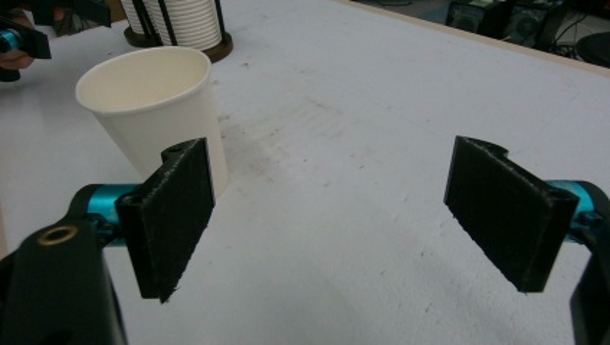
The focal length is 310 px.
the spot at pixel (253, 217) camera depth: 21.1 centimeters
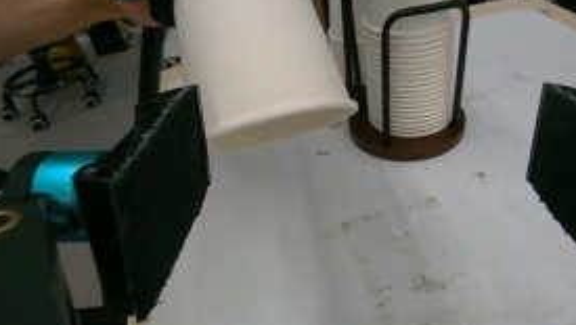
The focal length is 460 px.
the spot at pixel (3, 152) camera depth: 188.8 centimeters
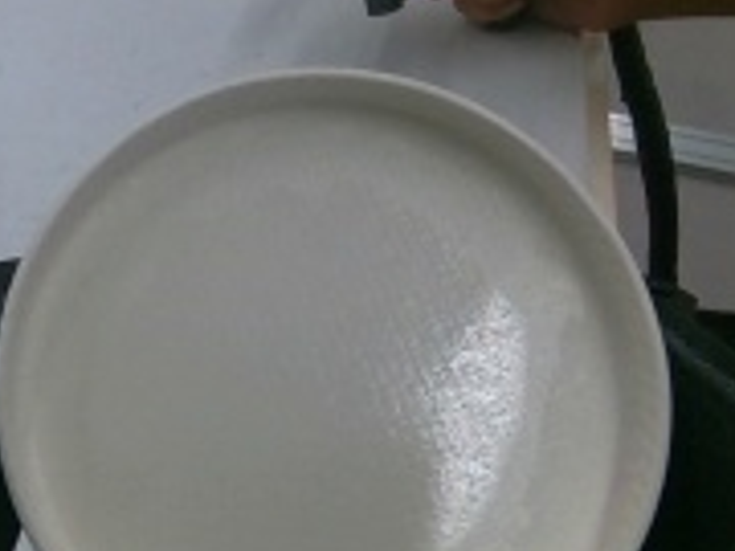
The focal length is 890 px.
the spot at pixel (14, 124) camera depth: 42.4 centimeters
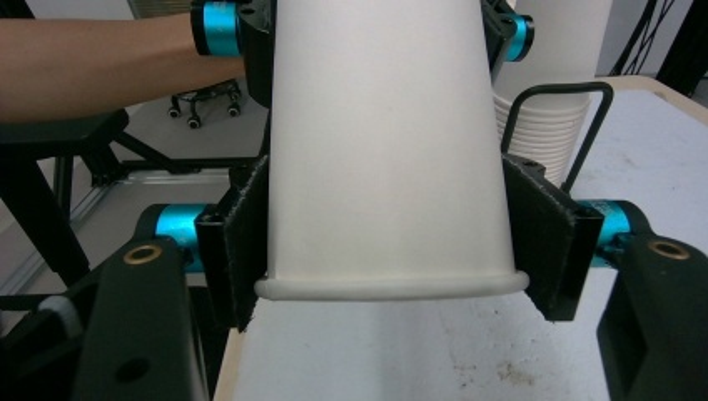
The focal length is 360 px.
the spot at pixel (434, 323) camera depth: 25.2 centimeters
